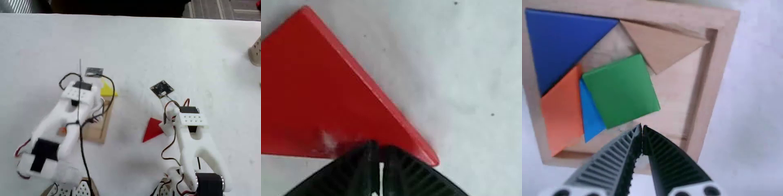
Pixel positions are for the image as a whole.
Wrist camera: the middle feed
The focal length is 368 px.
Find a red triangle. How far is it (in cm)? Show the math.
Location: (292, 102)
Edge pixels: (293, 155), (304, 6)
Size in the image = sqrt((304 - 293)**2 + (155 - 6)**2) = 149 px
True size ~ 4.8 cm
Distance = focal length * true size / size in the image = 368 * 4.8 / 149 = 11.9 cm
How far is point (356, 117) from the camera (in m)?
0.12
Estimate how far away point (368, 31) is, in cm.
11.7
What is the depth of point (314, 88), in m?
0.11
